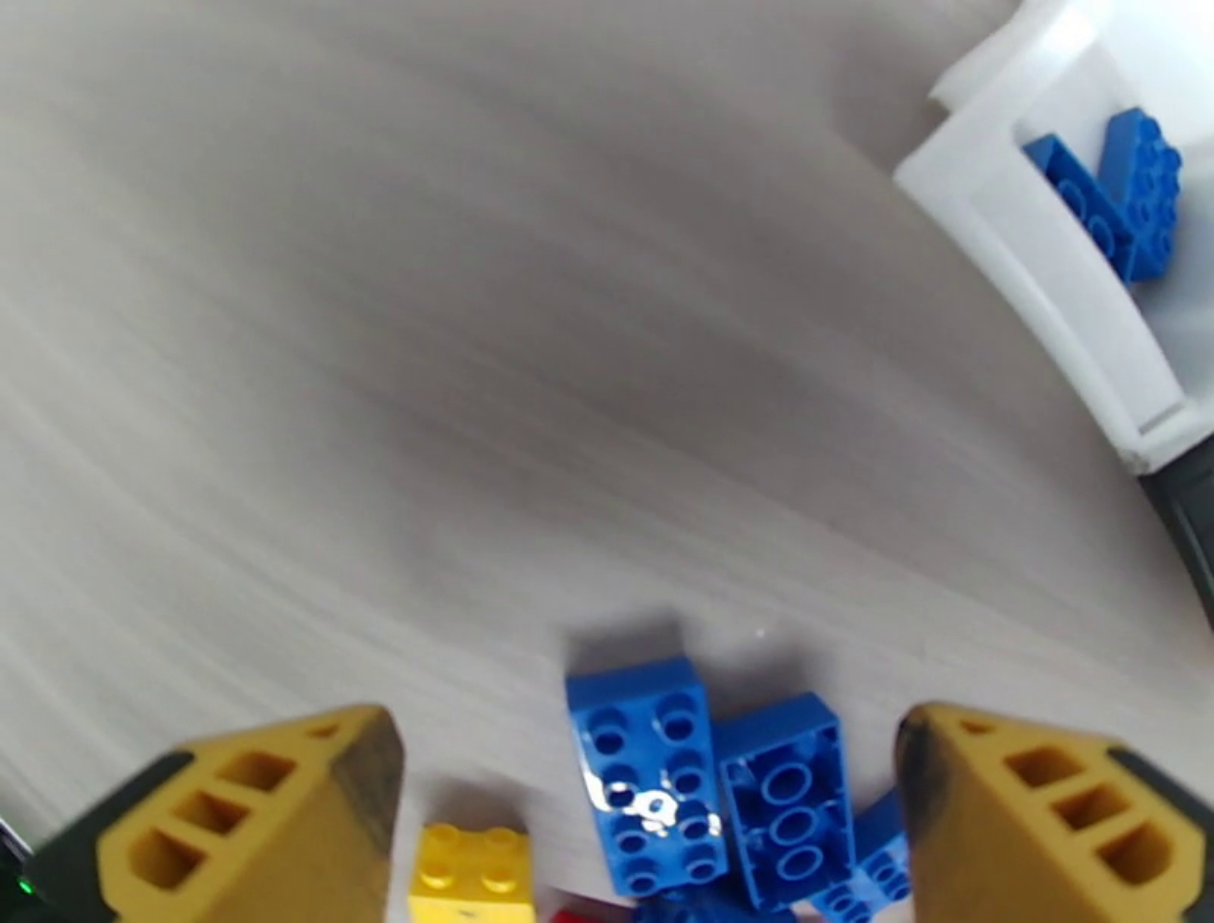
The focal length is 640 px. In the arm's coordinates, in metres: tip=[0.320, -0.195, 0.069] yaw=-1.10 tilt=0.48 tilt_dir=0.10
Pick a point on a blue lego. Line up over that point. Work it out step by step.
Blue lego: at (642, 729)
Spot straight below the gripper: (599, 633)
Offset right in the picture ≈ 0.007 m
Offset up in the picture ≈ -0.018 m
Picture right, in the arm's axes = (cos(yaw), sin(yaw)) = (cos(-1.10), sin(-1.10)) = (0.454, -0.891)
Picture up, in the arm's axes = (-sin(yaw), cos(yaw)) = (0.891, 0.454)
Move = offset right · picture right + offset up · picture up = 0.007 · (0.454, -0.891) + (-0.018) · (0.891, 0.454) = (-0.013, -0.014) m
New position = tip + move = (0.320, -0.195) + (-0.013, -0.014) = (0.307, -0.209) m
Distance to move = √((-0.013)² + (-0.014)²) = 0.019 m
Lined up before moving (within 0.02 m)? 0.019 < 0.02, so yes
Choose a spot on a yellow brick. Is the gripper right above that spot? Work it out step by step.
Yellow brick: at (469, 876)
Spot straight below the gripper: (599, 633)
Offset right in the picture ≈ -0.037 m
Offset up in the picture ≈ -0.062 m
Picture right, in the arm's axes = (cos(yaw), sin(yaw)) = (cos(-1.10), sin(-1.10)) = (0.454, -0.891)
Picture up, in the arm's axes = (-sin(yaw), cos(yaw)) = (0.891, 0.454)
Move = offset right · picture right + offset up · picture up = -0.037 · (0.454, -0.891) + (-0.062) · (0.891, 0.454) = (-0.072, 0.005) m
New position = tip + move = (0.320, -0.195) + (-0.072, 0.005) = (0.248, -0.190) m
Distance to move = √((-0.072)² + 0.005²) = 0.072 m
Lined up (within 0.02 m)? 0.072 ≥ 0.02, so no
